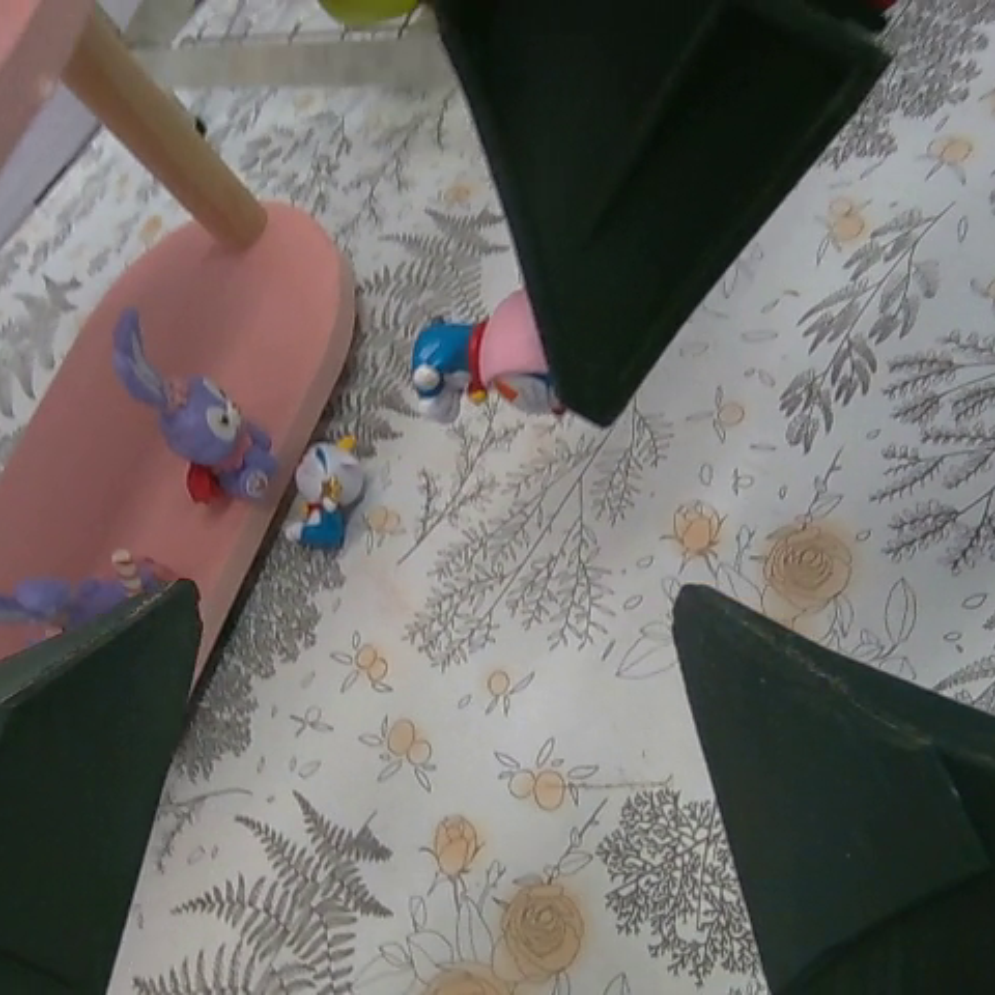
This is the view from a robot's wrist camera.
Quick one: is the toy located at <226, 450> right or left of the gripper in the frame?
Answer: left
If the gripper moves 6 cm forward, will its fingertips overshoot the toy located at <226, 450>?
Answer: No
